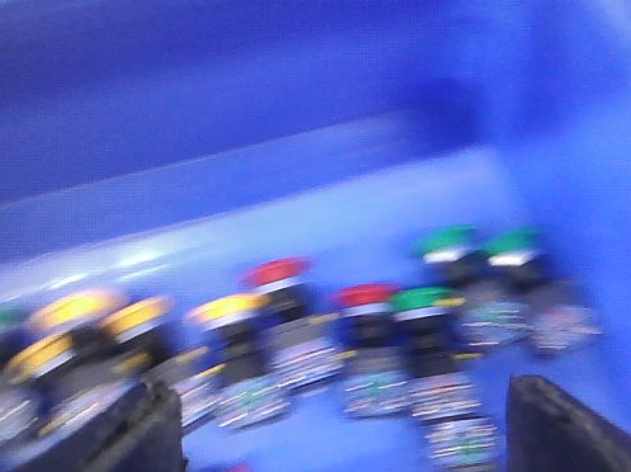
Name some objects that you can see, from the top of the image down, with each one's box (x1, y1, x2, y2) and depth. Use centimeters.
green-capped black battery: [416, 225, 528, 351]; 36.5 cm
green-capped black battery: [482, 228, 601, 355]; 36.5 cm

